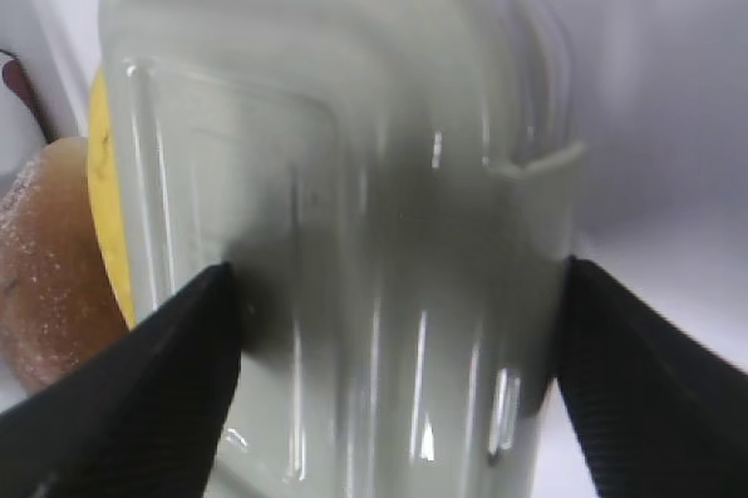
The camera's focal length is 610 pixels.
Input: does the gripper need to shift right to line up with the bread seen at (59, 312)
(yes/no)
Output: no
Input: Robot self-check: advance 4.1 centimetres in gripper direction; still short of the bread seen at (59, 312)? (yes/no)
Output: yes
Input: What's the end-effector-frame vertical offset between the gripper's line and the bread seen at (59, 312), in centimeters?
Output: down 5.8
